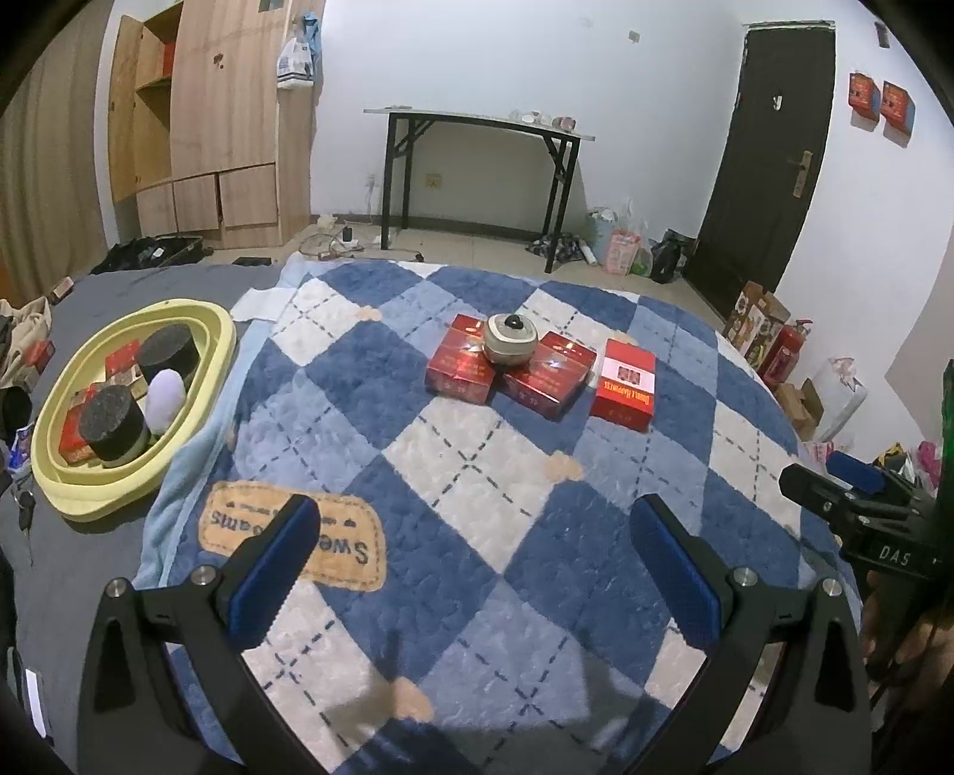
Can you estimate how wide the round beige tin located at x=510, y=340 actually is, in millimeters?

About 45 millimeters across.

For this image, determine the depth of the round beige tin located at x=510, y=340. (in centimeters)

Close to 28.2 centimeters.

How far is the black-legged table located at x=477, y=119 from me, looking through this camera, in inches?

Its depth is about 47.3 inches.

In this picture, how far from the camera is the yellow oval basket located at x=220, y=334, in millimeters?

It's roughly 285 millimeters from the lens.

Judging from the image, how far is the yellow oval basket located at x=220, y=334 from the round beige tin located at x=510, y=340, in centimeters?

26.9 centimeters

